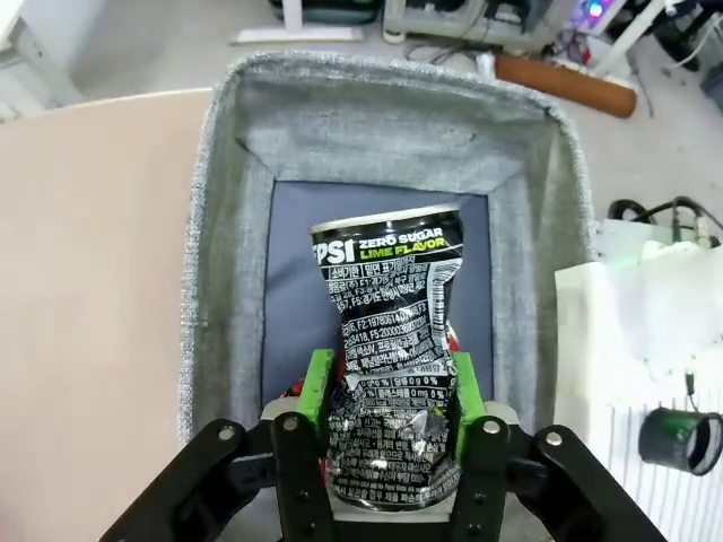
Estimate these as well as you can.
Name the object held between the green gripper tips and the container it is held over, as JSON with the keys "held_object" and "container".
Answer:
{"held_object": "crushed black Pepsi can", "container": "grey fabric bin"}
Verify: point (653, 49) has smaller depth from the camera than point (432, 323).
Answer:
no
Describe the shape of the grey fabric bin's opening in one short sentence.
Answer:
The bin's opening is roughly rectangular with rounded corners.
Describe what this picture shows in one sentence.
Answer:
A gripper with green tips holds a crushed black Pepsi Zero Sugar lime-flavor can over a grey fabric bin, with a pale tan surface to the left and cluttered equipment in the background.
